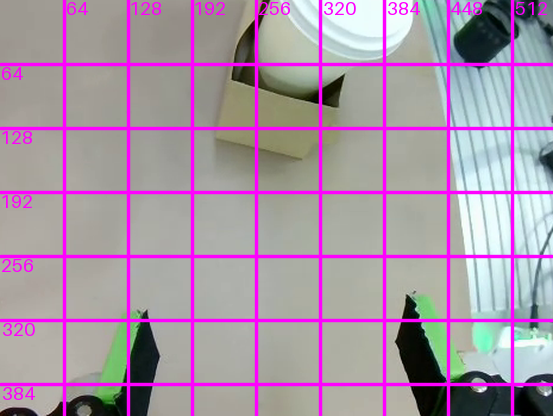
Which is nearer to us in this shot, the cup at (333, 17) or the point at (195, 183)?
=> cup at (333, 17)
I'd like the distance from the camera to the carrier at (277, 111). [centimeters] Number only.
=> 32
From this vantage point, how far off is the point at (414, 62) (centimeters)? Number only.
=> 47
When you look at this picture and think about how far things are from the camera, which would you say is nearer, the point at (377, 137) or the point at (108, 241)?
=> point at (108, 241)
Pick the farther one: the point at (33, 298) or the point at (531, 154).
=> point at (531, 154)
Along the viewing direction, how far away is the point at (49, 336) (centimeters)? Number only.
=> 29
